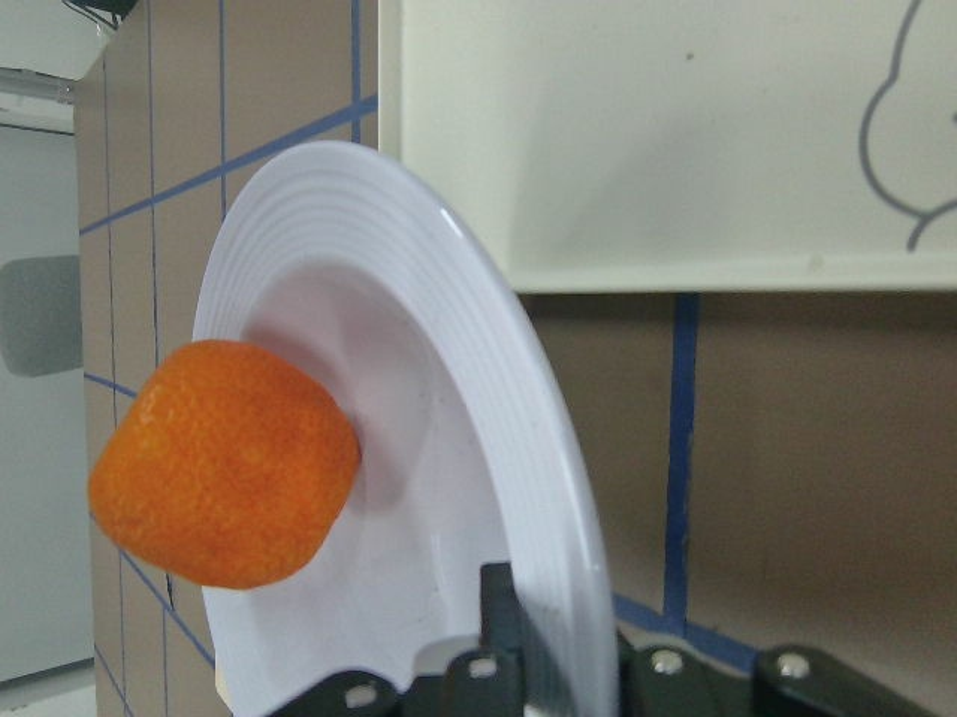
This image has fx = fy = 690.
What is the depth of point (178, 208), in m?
0.706
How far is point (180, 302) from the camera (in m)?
0.715
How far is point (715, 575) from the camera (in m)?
0.243
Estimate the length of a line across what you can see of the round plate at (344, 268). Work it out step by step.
Physical size ≈ 9.8 cm
Edge pixels: (392, 162), (412, 675)
Apparent size = √((412 - 392)² + (675 - 162)²) = 513 px
